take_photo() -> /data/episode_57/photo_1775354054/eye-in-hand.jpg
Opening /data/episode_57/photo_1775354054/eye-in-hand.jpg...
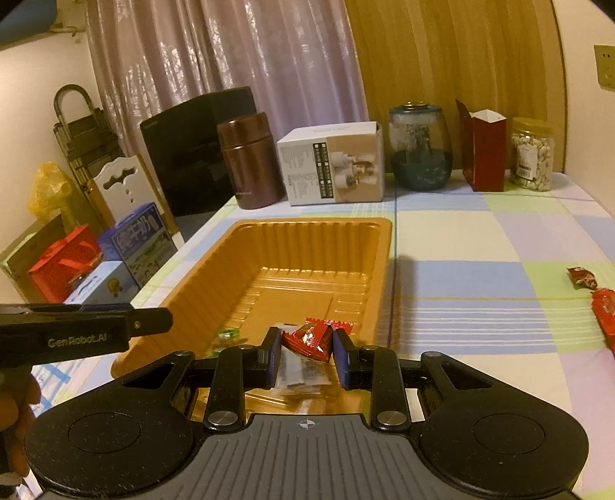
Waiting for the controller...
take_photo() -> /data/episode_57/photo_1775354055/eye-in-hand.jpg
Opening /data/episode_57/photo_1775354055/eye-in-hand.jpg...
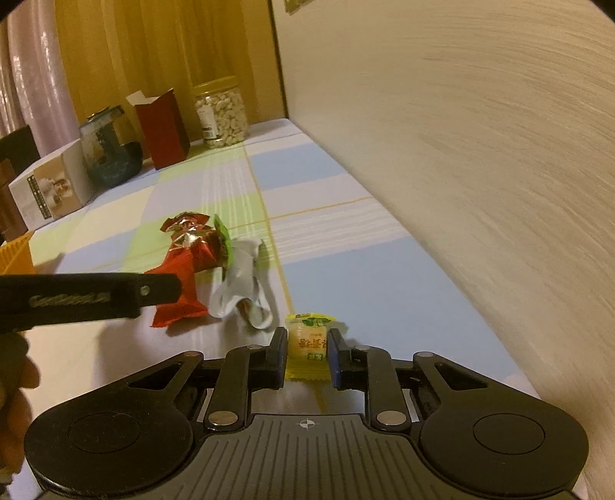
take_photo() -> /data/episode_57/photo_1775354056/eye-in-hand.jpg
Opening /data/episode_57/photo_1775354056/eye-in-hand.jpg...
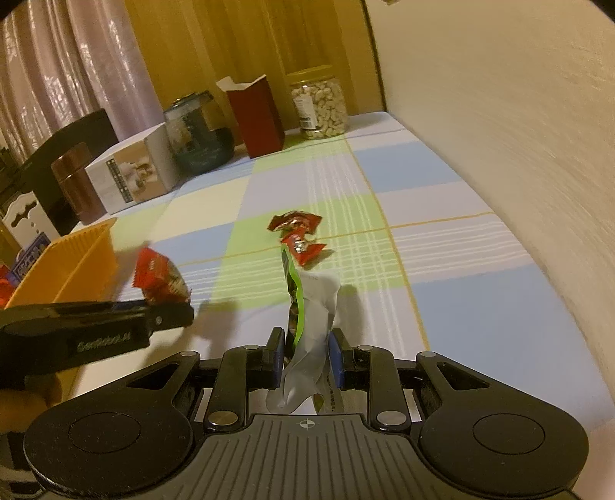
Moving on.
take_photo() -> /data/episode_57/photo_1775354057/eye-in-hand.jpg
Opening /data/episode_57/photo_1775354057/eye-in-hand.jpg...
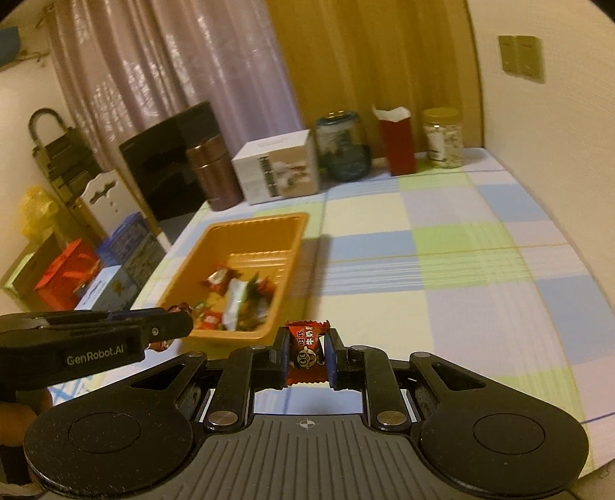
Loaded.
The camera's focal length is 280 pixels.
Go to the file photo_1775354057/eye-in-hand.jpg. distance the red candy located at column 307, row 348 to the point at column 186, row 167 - 0.96 metres
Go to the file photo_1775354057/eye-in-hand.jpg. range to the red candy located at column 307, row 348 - 0.13 metres
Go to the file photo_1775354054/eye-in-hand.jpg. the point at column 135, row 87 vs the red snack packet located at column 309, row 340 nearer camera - the red snack packet located at column 309, row 340
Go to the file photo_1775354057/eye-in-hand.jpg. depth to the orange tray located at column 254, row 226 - 0.53 metres
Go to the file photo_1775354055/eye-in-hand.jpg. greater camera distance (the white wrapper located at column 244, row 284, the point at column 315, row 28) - the point at column 315, row 28
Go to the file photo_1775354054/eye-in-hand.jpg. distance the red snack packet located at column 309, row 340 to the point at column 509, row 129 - 0.64 metres
